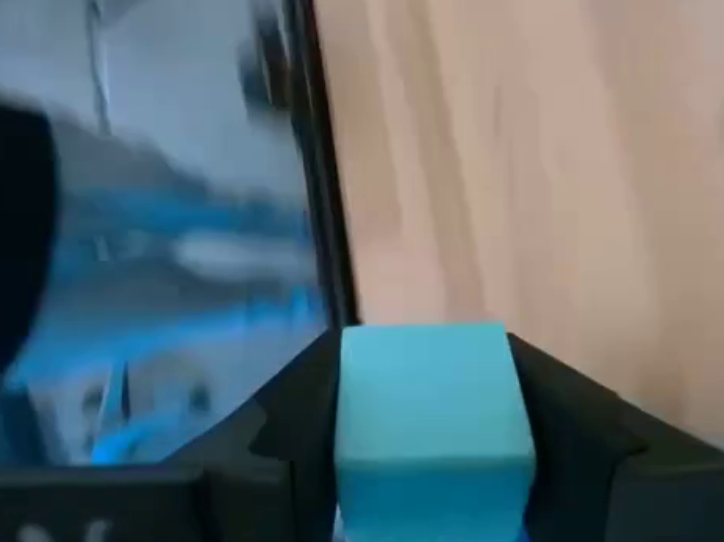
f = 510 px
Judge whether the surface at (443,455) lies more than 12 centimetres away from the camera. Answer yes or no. no
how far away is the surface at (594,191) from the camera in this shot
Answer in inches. 11.4 inches
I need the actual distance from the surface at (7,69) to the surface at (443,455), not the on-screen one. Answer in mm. 3546 millimetres
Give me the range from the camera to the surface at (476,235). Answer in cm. 33.0 centimetres
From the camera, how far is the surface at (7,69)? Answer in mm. 2792 millimetres
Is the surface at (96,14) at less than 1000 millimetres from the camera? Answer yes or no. no
